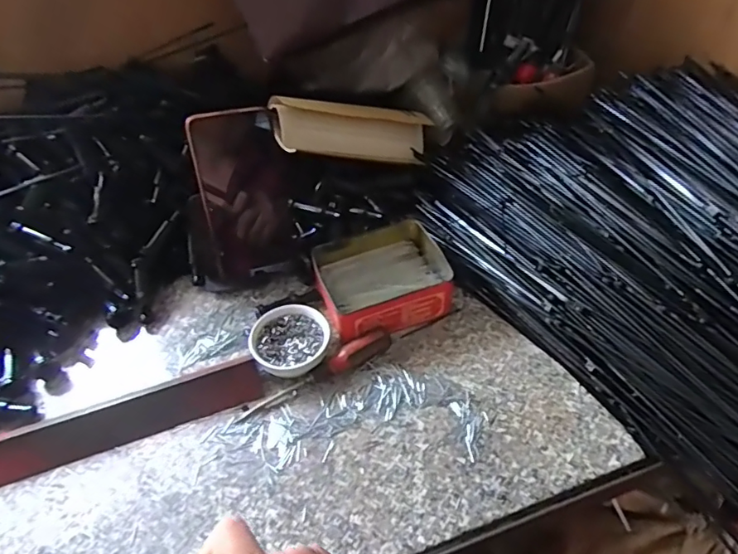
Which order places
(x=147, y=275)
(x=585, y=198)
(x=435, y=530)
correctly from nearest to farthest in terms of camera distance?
(x=435, y=530)
(x=585, y=198)
(x=147, y=275)

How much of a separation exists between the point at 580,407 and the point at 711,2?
48.7 cm

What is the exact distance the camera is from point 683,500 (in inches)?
29.23

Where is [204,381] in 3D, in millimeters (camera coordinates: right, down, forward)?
(-149, 95, 488)

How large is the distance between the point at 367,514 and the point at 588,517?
519mm

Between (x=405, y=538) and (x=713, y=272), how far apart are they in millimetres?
316

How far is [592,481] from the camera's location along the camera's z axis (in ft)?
1.368

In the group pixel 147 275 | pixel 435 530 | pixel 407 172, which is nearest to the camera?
pixel 435 530

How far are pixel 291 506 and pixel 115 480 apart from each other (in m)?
0.149

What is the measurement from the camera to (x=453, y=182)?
62.6cm

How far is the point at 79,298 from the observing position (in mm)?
561

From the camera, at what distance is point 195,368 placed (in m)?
0.521

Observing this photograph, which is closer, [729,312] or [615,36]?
[729,312]

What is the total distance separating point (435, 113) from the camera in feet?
2.433

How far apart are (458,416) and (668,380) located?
170mm

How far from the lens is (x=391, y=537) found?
0.397 metres

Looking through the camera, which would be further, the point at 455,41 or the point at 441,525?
the point at 455,41

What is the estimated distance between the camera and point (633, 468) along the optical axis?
42.4 centimetres

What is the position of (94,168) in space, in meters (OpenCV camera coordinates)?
(-0.301, -0.119, 0.595)

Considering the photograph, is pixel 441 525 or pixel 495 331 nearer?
pixel 441 525

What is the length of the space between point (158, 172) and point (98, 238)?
96 mm

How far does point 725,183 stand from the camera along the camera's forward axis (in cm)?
48.0

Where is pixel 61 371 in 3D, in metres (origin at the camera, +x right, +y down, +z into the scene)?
(-0.296, 0.091, 0.523)
